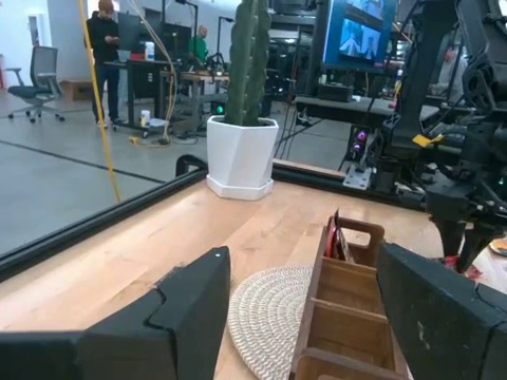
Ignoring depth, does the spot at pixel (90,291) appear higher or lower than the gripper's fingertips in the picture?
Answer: Lower
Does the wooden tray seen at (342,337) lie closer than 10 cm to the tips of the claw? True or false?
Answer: False
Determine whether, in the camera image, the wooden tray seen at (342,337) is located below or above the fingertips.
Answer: Below
